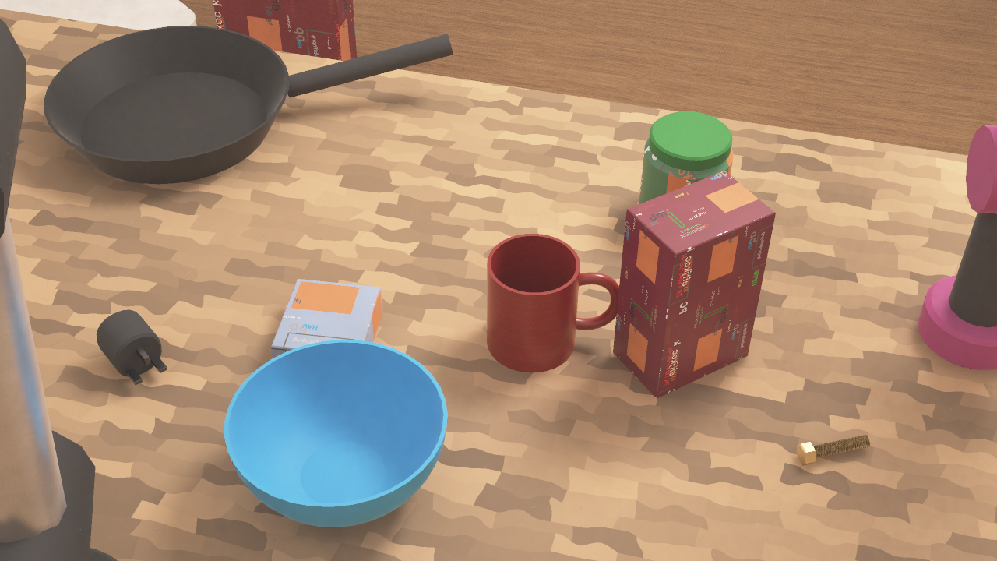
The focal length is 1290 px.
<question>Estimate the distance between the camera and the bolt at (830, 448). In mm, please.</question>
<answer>Somewhere near 987 mm.</answer>
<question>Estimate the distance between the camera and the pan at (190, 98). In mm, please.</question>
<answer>Somewhere near 1342 mm.</answer>
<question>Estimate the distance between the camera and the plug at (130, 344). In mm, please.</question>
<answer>Somewhere near 1026 mm.</answer>
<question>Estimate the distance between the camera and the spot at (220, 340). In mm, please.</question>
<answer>Somewhere near 1084 mm.</answer>
